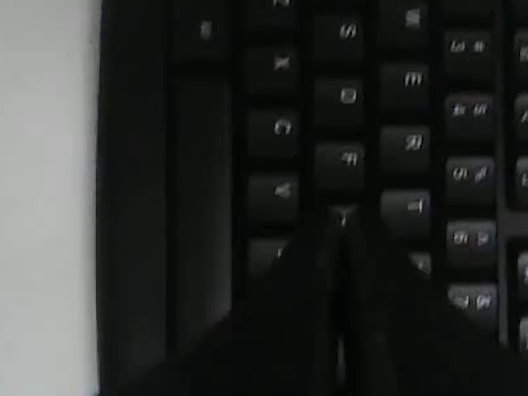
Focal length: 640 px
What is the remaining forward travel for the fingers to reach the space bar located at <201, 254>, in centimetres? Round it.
About 5 cm
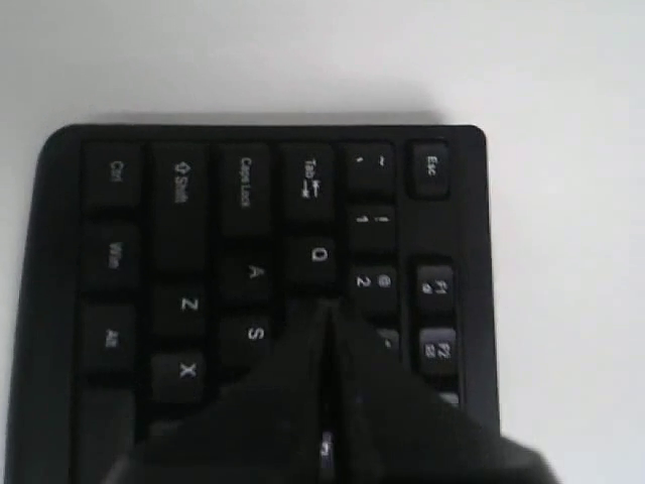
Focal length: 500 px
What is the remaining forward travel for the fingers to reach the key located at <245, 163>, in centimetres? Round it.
About 5 cm
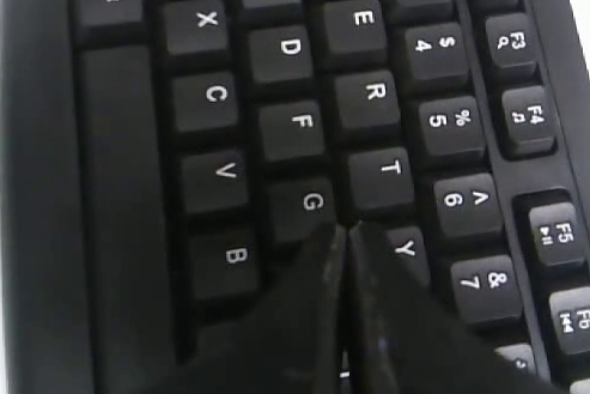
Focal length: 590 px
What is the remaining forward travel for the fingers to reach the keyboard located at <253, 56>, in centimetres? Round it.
About 4 cm
